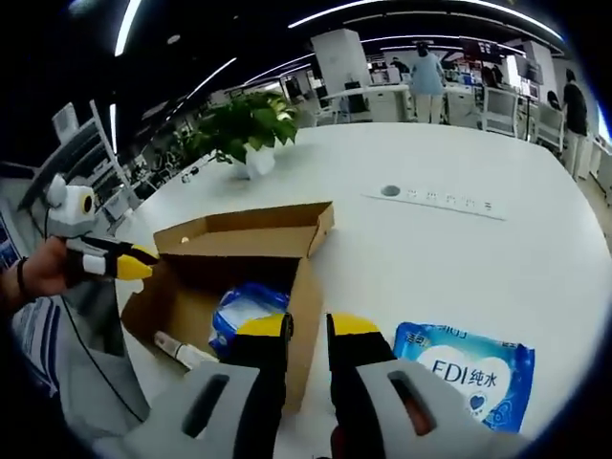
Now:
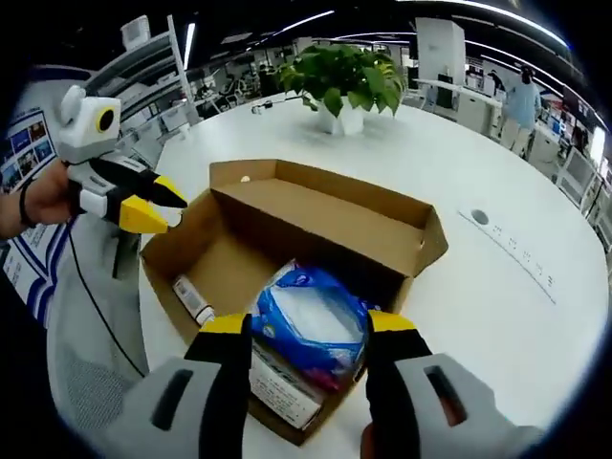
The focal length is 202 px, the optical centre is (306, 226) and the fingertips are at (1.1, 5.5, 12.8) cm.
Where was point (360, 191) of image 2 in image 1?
[271, 216]
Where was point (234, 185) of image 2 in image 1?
[177, 246]
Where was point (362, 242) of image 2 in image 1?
[269, 249]
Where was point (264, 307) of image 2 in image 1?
[216, 324]
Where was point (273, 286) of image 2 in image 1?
[219, 307]
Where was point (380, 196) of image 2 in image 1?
[288, 213]
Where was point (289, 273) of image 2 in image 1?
[229, 295]
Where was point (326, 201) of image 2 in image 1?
[248, 234]
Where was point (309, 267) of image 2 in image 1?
[242, 285]
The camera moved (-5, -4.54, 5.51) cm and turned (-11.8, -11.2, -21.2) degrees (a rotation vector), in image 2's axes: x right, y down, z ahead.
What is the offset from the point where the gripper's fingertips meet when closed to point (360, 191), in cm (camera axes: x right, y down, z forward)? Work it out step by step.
Match in image 1: (271, 216)
Lens distortion: too large to triangulate
Estimated depth ≈ 30.2 cm
Right of the camera ≈ 8.4 cm
Down from the camera ≈ -5.3 cm
Offset = (right, down, depth) − fingertips = (8.4, -5.3, 30.2) − (1.1, 5.5, 12.8) = (7.3, -10.8, 17.4) cm
Is that point where the fingertips would close? no
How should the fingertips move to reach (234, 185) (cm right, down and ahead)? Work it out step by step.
Match in image 1: (177, 246)
Lens distortion: too large to triangulate
Estimated depth ≈ 30.1 cm
Right of the camera ≈ -11.4 cm
Down from the camera ≈ -6.3 cm
Offset = (right, down, depth) − fingertips = (-11.4, -6.3, 30.1) − (1.1, 5.5, 12.8) = (-12.5, -11.8, 17.3) cm
Is that point where the fingertips would close? no
